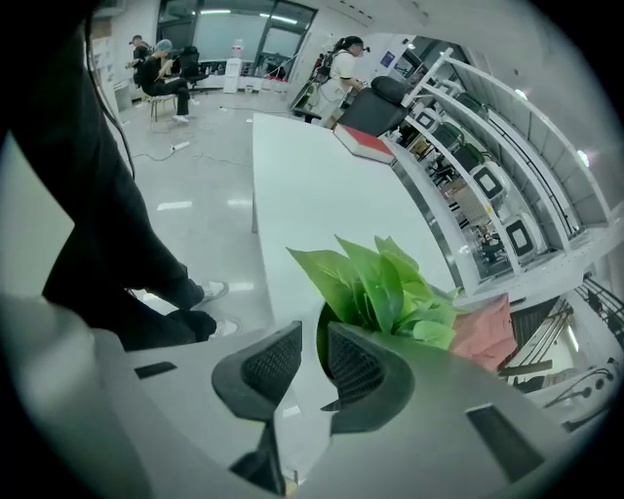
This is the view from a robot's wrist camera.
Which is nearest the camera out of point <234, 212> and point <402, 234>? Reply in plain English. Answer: In this photo, of point <234, 212> and point <402, 234>, the one closer to the camera is point <402, 234>.
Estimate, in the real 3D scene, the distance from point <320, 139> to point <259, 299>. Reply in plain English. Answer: distance from point <320, 139> to point <259, 299> is roughly 35.9 in
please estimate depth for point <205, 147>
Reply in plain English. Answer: Measured from the camera, point <205, 147> is 48.5 in away.
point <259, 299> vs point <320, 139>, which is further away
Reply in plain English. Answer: Of point <259, 299> and point <320, 139>, the one with the larger depth is point <259, 299>.
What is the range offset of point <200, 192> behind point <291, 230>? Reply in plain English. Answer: The distance from the camera to point <200, 192> minus the distance to point <291, 230> comes out to 30.2 in.
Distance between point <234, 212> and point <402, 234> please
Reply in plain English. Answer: Between point <234, 212> and point <402, 234>, the distance is 45.0 in.
